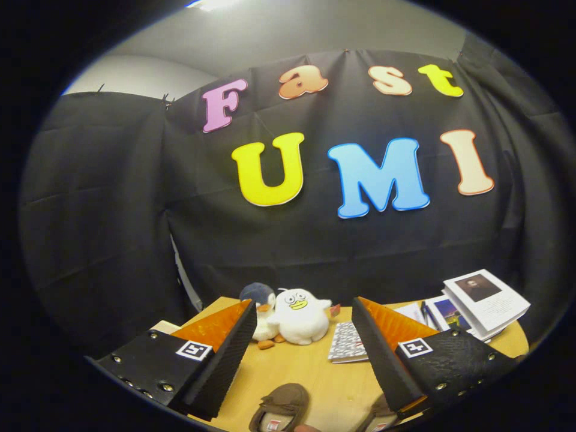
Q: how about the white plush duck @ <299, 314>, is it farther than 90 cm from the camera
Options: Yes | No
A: No
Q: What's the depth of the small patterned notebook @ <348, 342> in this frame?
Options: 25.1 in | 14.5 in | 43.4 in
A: 14.5 in
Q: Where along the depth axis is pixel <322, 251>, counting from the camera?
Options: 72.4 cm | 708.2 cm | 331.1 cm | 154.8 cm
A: 72.4 cm
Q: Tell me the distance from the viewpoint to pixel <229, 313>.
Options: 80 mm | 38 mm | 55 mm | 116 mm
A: 116 mm
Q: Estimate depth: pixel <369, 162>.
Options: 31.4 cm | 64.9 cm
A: 64.9 cm
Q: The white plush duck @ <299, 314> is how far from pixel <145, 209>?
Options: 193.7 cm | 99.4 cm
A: 99.4 cm
